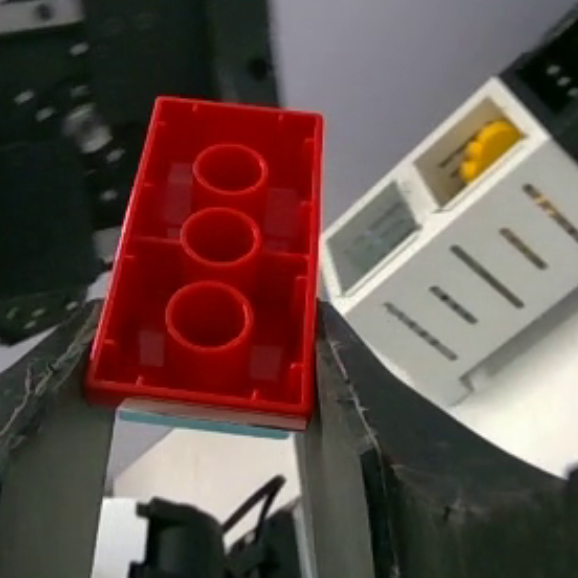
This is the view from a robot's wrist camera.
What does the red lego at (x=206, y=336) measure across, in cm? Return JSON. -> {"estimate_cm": 3.2}
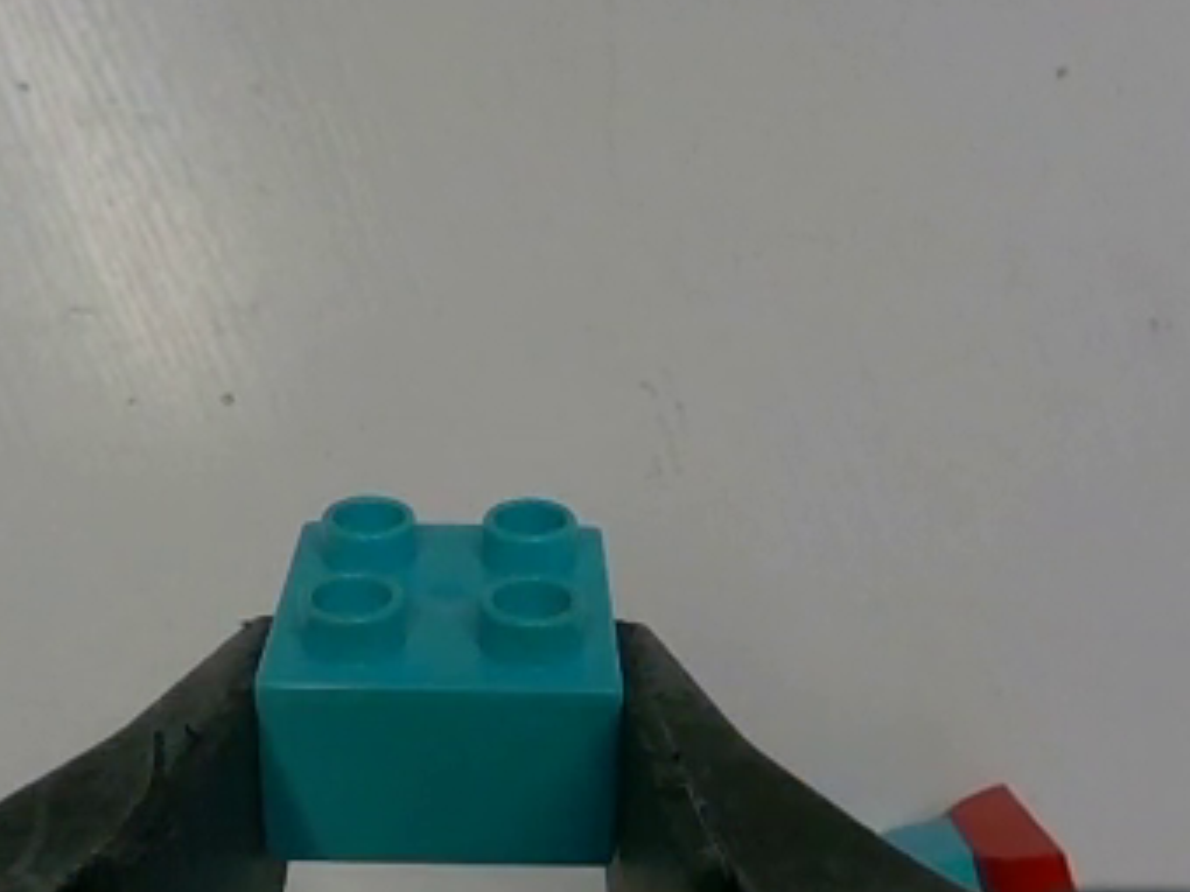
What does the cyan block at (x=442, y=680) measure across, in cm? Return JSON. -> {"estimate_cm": 3.2}
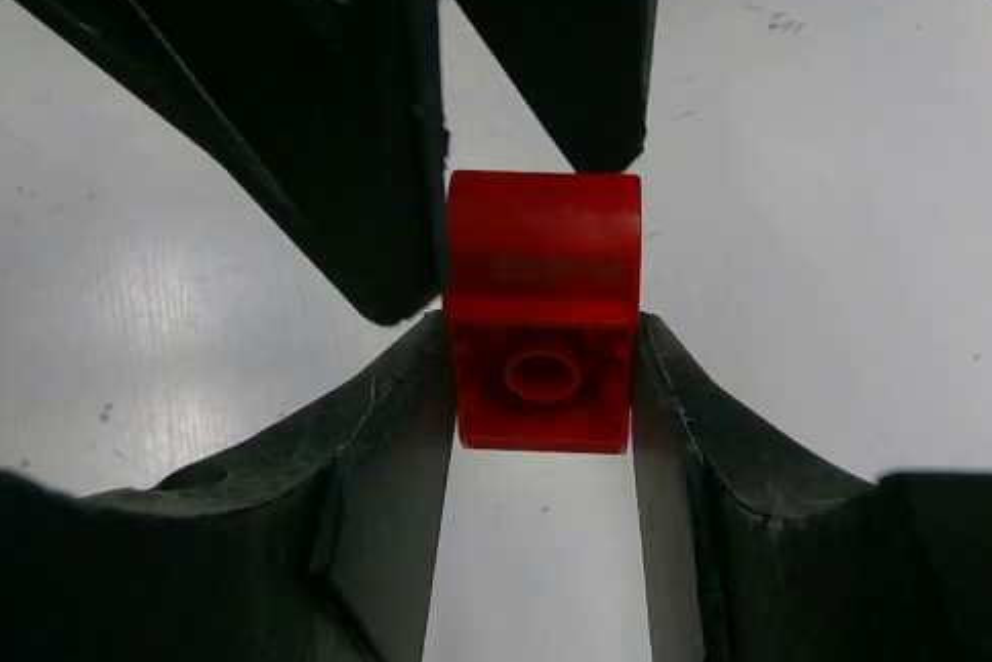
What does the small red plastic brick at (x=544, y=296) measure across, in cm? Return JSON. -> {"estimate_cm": 3.1}
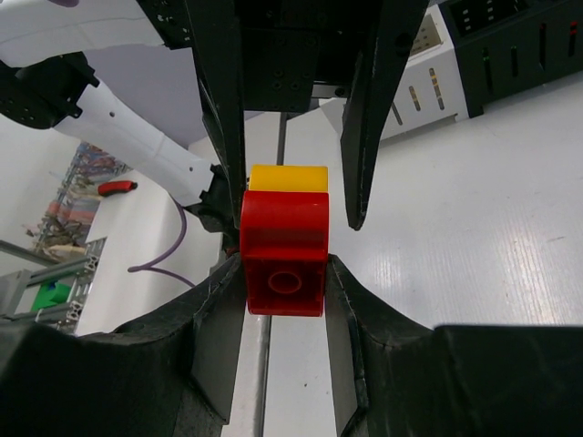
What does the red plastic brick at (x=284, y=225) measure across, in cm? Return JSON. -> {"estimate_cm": 3.2}
